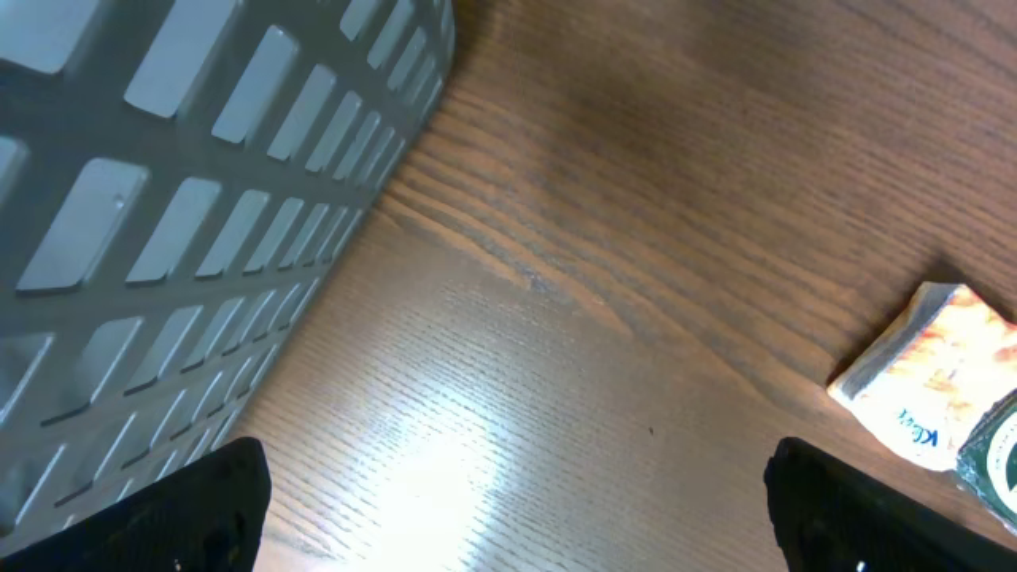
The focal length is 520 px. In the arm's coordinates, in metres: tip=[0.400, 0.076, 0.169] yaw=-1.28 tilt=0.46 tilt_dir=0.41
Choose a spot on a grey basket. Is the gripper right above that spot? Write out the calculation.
Grey basket: at (213, 118)
Where the gripper would land: (530, 350)
Offset right in the image: about -0.068 m
Offset up in the image: about 0.070 m
Image right, in the arm's axes = (cos(yaw), sin(yaw)) = (cos(-1.28), sin(-1.28)) = (0.287, -0.958)
Image up, in the arm's axes = (-sin(yaw), cos(yaw)) = (0.958, 0.287)
Move = offset right * image right + offset up * image up = -0.068 * (0.287, -0.958) + 0.070 * (0.958, 0.287) = (0.048, 0.085) m
New position = tip + move = (0.400, 0.076) + (0.048, 0.085) = (0.448, 0.161) m
Distance to move = sqrt(0.048^2 + 0.085^2) = 0.098 m
Lined up (within 0.02 m)? 0.098 >= 0.02, so no
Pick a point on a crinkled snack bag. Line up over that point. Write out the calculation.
Crinkled snack bag: at (933, 374)
Where the gripper would land: (530, 350)
Offset right in the image: about 0.184 m
Offset up in the image: about -0.005 m
Image right, in the arm's axes = (cos(yaw), sin(yaw)) = (cos(-1.28), sin(-1.28)) = (0.287, -0.958)
Image up, in the arm's axes = (-sin(yaw), cos(yaw)) = (0.958, 0.287)
Move = offset right * image right + offset up * image up = 0.184 * (0.287, -0.958) + (-0.005) * (0.958, 0.287) = (0.048, -0.178) m
New position = tip + move = (0.400, 0.076) + (0.048, -0.178) = (0.448, -0.102) m
Distance to move = sqrt(0.048^2 + (-0.178)^2) = 0.184 m
Lined up before moving (within 0.02 m)? 0.184 >= 0.02, so no
